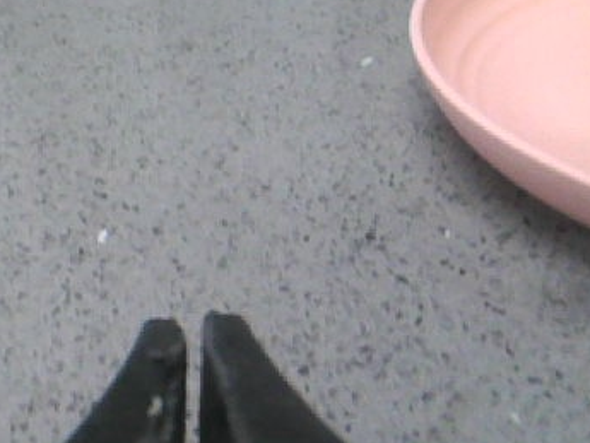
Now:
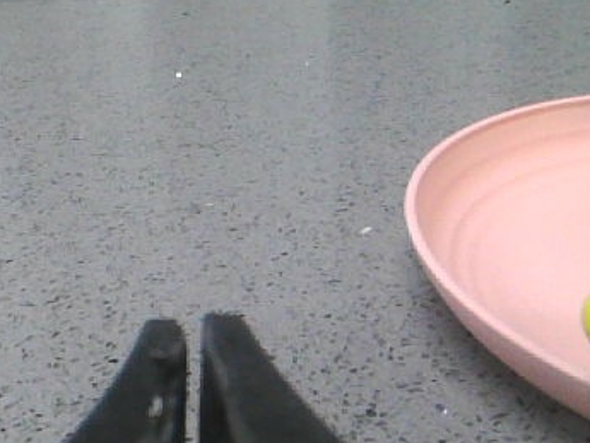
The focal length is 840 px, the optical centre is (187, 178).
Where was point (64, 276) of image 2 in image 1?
[49, 116]
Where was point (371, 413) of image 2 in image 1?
[371, 237]
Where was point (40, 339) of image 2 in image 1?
[26, 177]
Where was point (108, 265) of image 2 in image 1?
[95, 104]
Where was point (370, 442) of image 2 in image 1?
[369, 264]
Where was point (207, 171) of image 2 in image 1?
[199, 9]
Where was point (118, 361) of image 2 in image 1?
[108, 196]
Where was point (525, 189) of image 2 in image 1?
[538, 11]
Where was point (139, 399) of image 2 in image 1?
on the gripper
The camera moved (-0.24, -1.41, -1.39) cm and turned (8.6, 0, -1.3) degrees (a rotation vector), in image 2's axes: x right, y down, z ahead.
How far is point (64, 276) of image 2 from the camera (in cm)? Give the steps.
Match in image 1: (49, 116)
Lens distortion: small
Corrected for the turn = (49, 116) rotated by (-8.6, 0, 1.3) degrees = (49, 239)
Disparity in y = 239 - 276 = -37 px
Pixels from centre = 239 - 178 = 61 px
Depth = (focal length · move down - pixels from centre · move ahead) / disparity = (840 · (-1.41) - 61 · (-1.39)) / (-37) = (-1184.4 - (-84.79)) / (-37) = -1099.61 / (-37) = 29.7 cm
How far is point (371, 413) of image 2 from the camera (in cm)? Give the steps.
Match in image 1: (371, 237)
Lens distortion: small
Corrected for the turn = (371, 237) rotated by (-8.6, 0, 1.3) degrees = (372, 370)
Disparity in y = 370 - 413 = -43 px
Pixels from centre = 370 - 178 = 192 px
Depth = (focal length · move down - pixels from centre · move ahead) / disparity = (840 · (-1.41) - 192 · (-1.39)) / (-43) = (-1184.4 - (-266.88)) / (-43) = -917.52 / (-43) = 21.3 cm
